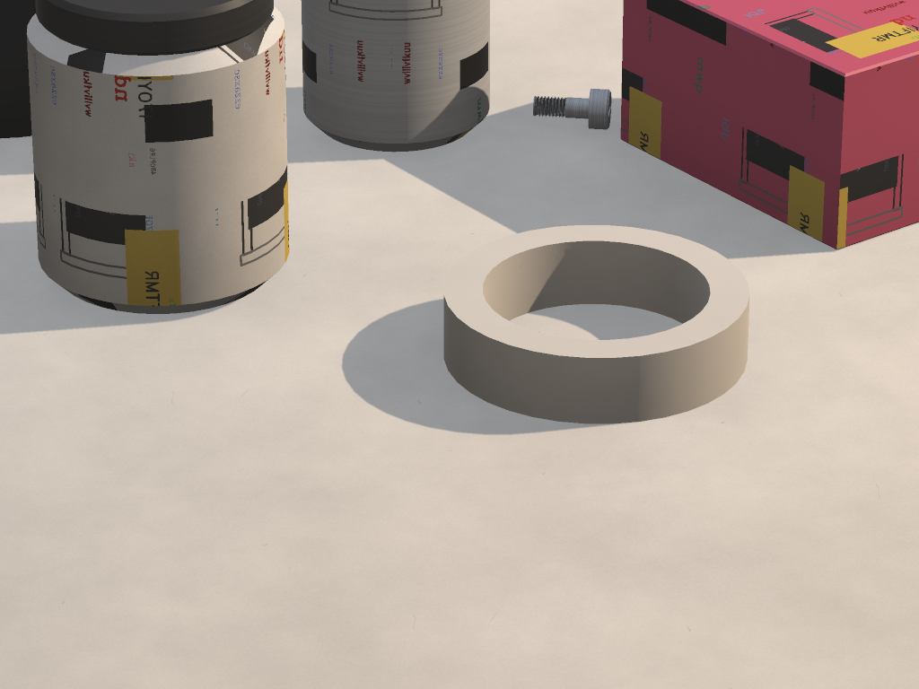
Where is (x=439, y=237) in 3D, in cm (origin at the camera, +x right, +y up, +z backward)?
(-0.7, 3.8, -141.8)

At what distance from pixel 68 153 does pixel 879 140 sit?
0.939 ft

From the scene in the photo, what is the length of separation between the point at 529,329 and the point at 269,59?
13.3 cm

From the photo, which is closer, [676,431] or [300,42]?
[676,431]

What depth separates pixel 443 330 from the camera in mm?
1326

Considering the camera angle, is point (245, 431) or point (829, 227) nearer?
point (245, 431)

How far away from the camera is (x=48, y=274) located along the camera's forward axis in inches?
54.07

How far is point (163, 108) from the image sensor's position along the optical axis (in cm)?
132.1

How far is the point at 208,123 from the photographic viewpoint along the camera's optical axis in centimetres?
132.8

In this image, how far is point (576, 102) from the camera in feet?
4.919

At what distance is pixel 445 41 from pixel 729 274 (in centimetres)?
18.4

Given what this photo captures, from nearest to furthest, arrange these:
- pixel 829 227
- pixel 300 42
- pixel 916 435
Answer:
pixel 916 435 < pixel 829 227 < pixel 300 42

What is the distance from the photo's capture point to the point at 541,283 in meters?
1.360

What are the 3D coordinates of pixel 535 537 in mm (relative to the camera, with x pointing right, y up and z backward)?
(23, -60, -1222)

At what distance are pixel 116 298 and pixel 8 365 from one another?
0.049 metres

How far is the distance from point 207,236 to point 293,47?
0.245m

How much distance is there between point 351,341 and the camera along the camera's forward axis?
1.343m

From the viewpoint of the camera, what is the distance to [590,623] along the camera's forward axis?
1.176m

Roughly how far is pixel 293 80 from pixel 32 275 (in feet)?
0.642

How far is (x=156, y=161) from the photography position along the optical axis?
52.35 inches

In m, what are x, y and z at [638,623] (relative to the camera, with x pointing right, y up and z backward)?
(0.053, -0.083, -1.176)

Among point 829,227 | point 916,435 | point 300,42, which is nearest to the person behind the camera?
point 916,435

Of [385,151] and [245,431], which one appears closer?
[245,431]
